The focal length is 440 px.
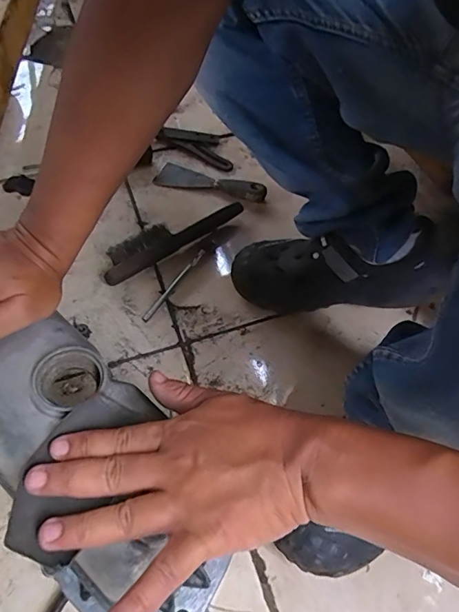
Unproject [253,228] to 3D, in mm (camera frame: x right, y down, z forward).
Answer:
(38, -120, 681)

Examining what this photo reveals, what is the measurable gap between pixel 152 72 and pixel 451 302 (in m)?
0.238

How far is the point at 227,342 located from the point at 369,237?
0.223 meters

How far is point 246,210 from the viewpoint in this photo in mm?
692

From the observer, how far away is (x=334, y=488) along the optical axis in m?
0.228

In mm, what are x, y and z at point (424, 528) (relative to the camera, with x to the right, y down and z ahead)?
(91, 104, 207)

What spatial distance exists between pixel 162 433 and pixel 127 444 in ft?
0.074

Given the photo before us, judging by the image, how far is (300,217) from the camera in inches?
20.71

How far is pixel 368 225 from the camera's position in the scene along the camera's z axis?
1.512 feet

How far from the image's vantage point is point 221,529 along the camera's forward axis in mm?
230

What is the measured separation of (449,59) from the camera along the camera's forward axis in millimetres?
348

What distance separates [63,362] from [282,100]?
329mm

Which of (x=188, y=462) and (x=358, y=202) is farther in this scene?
(x=358, y=202)

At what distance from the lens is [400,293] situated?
544mm

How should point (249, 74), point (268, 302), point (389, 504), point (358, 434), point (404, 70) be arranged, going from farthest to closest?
1. point (268, 302)
2. point (249, 74)
3. point (404, 70)
4. point (358, 434)
5. point (389, 504)

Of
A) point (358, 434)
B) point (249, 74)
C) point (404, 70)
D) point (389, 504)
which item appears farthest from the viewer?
point (249, 74)

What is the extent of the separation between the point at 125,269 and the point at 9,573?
365 mm

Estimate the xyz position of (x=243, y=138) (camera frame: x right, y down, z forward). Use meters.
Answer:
(0.015, -0.182, 0.478)

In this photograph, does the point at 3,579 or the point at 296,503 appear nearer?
the point at 296,503

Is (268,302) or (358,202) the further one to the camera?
(268,302)

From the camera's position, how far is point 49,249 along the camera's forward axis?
1.119 ft

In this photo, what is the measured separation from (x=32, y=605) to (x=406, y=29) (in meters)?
0.602

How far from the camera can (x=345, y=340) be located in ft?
1.913
